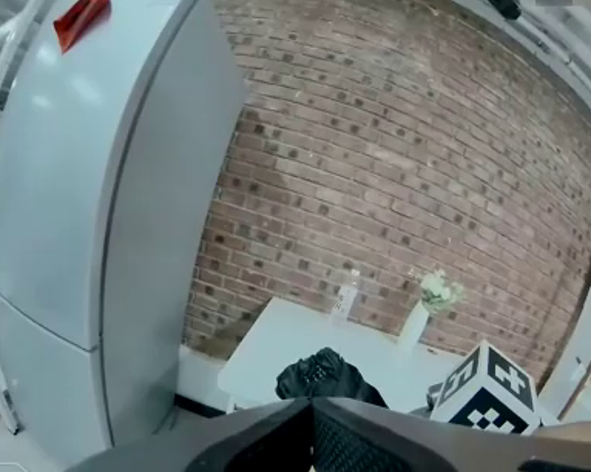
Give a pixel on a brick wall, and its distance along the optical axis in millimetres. column 426, row 156, 902 millimetres
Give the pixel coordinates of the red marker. I can't see the red marker here.
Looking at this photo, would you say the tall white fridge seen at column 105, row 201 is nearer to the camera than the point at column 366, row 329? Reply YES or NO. YES.
